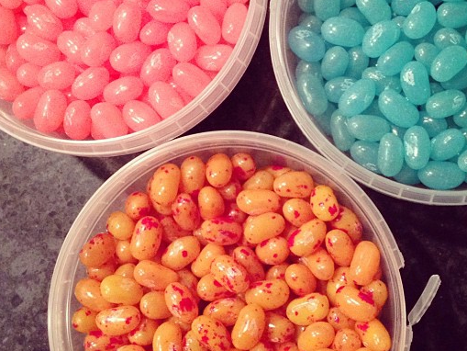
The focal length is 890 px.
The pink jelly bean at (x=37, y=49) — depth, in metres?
About 0.350 metres from the camera.
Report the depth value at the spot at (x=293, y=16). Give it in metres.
Depth: 0.362 metres.
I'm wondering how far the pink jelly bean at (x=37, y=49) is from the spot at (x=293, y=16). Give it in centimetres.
Approximately 10.3 centimetres.
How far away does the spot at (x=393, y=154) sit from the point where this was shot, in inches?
Around 13.1 inches.
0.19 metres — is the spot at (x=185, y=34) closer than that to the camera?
Nope
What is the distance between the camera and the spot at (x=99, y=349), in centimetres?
The depth is 33.7 centimetres.
